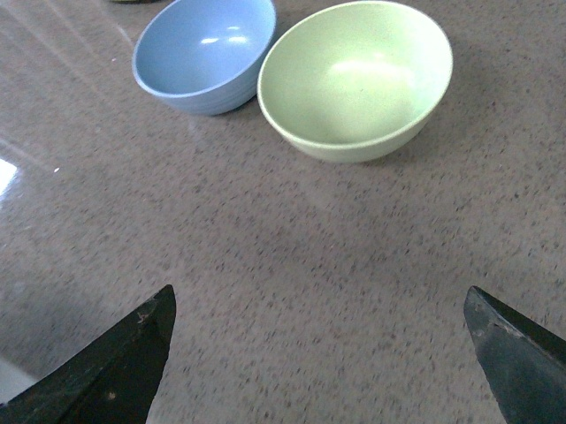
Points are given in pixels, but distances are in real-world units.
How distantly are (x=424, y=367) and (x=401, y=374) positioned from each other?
0.59 inches

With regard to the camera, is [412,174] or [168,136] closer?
[412,174]

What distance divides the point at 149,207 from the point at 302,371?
0.20 metres

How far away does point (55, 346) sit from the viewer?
0.29 metres

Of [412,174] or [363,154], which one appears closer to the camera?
[363,154]

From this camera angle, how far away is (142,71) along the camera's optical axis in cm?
31.5

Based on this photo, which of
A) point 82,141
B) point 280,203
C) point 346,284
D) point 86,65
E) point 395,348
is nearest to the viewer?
point 395,348

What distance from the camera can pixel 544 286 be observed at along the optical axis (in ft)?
0.70

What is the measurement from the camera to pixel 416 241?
244 mm

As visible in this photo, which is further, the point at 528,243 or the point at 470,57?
the point at 470,57

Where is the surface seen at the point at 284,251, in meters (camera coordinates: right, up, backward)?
(0.001, -0.026, -0.268)

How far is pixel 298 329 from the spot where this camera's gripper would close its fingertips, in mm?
152

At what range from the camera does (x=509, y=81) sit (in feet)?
0.90

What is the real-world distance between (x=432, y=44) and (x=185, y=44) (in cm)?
24.0

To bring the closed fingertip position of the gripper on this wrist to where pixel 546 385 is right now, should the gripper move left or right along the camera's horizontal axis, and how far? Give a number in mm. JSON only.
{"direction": "right", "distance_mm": 47}

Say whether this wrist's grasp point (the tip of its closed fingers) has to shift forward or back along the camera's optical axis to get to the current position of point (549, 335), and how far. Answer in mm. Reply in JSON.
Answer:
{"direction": "back", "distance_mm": 22}

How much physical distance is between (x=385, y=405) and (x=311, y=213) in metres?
0.14

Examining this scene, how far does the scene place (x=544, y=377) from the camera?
0.238 feet

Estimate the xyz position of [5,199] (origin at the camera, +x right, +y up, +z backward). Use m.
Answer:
(-0.299, 0.019, -0.375)

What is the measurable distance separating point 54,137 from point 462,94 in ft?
1.37

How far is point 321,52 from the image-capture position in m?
0.30

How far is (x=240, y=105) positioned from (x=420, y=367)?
0.25 meters

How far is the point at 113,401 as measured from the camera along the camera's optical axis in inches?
2.72

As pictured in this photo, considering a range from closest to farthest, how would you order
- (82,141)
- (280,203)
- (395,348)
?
1. (395,348)
2. (280,203)
3. (82,141)

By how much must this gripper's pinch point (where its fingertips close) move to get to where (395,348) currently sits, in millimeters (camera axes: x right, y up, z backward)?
(63, -61, -121)

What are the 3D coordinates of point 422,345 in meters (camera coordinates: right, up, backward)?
(0.086, -0.081, -0.218)

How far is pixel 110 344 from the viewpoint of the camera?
73 mm
